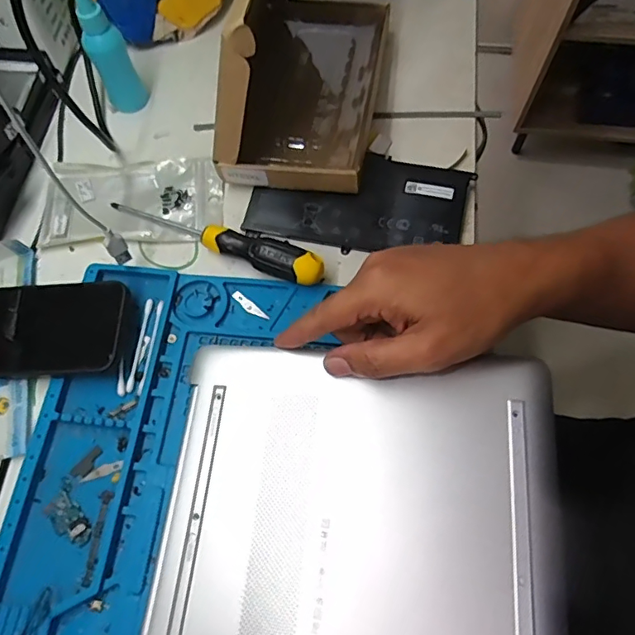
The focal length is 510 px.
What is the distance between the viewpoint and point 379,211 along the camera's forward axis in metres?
0.438

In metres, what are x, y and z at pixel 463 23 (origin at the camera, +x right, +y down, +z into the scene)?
(0.149, -0.300, 0.525)

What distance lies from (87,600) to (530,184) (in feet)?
4.819

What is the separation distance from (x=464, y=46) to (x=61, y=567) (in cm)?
56.6

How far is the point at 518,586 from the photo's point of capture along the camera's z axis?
0.902 ft

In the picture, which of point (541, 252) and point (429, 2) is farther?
point (429, 2)

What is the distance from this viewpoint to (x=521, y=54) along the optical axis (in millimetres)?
1323

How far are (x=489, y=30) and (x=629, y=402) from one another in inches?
47.54

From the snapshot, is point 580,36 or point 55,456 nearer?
point 55,456

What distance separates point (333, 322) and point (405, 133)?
24.0cm

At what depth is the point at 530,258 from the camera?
0.309 meters

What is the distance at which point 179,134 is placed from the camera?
494 millimetres

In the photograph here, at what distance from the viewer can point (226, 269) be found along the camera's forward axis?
0.430m

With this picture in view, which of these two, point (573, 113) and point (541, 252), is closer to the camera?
point (541, 252)

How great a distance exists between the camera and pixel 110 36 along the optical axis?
45.2cm

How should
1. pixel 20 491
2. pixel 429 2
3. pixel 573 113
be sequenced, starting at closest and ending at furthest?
1. pixel 20 491
2. pixel 429 2
3. pixel 573 113

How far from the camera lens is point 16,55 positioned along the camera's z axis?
0.505 m

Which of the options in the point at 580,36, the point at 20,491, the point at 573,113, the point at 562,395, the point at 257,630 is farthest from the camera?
the point at 573,113

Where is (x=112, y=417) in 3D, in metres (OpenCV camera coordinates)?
(-0.151, 0.074, 0.379)

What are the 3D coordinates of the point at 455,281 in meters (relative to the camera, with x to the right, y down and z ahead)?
(0.080, -0.021, 0.295)

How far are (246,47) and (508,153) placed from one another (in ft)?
4.139

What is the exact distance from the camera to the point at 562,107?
4.215 ft

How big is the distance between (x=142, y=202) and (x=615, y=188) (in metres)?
1.331
